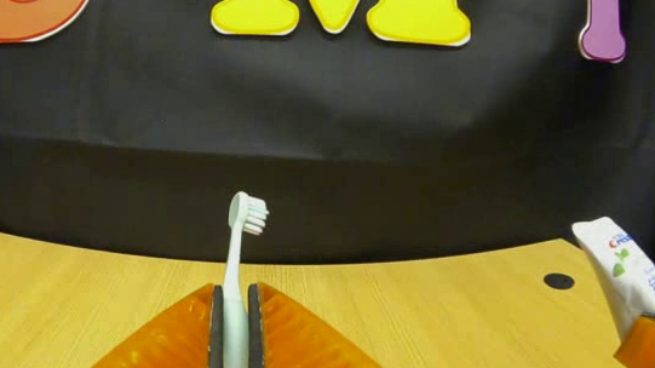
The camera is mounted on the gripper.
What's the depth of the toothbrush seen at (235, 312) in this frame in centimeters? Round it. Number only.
13
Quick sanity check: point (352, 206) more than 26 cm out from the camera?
yes
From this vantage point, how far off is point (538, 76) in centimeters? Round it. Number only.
49
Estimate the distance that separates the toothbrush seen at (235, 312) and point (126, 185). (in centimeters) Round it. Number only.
39
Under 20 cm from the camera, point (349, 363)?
yes
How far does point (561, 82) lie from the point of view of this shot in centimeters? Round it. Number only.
50
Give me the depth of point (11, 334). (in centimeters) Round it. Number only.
24
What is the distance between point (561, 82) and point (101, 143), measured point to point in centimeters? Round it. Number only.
66
